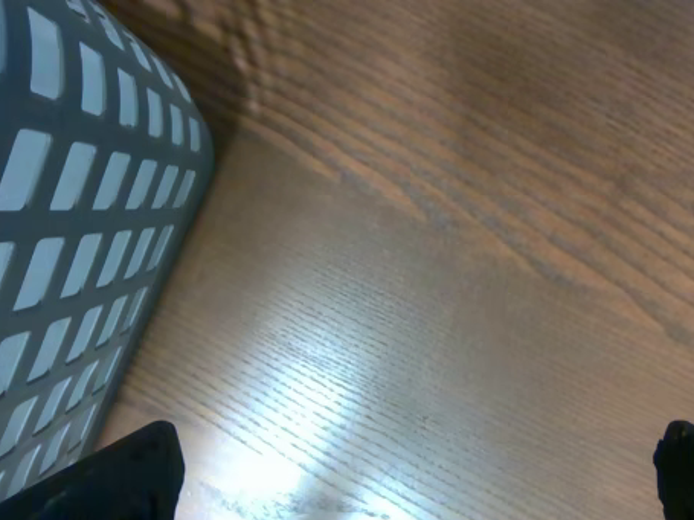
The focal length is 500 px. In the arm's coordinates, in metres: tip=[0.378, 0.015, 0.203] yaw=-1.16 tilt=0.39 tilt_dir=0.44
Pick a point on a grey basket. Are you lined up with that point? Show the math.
Grey basket: at (69, 154)
Going straight down, the gripper lands at: (416, 306)
Offset right in the image: about -0.110 m
Offset up in the image: about 0.066 m
Image right, in the arm's axes = (cos(yaw), sin(yaw)) = (cos(-1.16), sin(-1.16)) = (0.399, -0.917)
Image up, in the arm's axes = (-sin(yaw), cos(yaw)) = (0.917, 0.399)
Move = offset right * image right + offset up * image up = -0.110 * (0.399, -0.917) + 0.066 * (0.917, 0.399) = (0.017, 0.127) m
Target = tip + move = (0.378, 0.015) + (0.017, 0.127) = (0.395, 0.142) m
Length of the move = sqrt(0.017^2 + 0.127^2) = 0.128 m
Lined up (within 0.02 m)? 0.128 >= 0.02, so no
